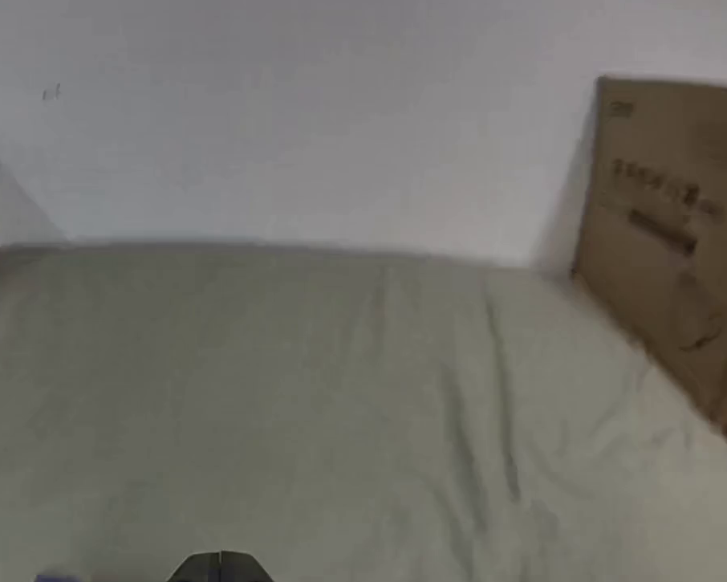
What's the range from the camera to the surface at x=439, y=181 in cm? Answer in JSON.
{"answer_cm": 102.4}
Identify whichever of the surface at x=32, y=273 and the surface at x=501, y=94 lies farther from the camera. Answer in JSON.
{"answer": "surface at x=501, y=94"}
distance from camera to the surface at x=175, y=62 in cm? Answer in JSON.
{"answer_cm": 86.0}
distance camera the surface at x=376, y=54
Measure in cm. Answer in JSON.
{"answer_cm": 90.6}
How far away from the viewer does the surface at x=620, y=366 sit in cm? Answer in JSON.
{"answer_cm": 68.7}
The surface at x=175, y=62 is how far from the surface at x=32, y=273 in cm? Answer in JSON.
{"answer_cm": 54.9}
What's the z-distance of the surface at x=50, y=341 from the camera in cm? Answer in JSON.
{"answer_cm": 52.5}
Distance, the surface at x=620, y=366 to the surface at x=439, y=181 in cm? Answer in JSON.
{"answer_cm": 54.5}
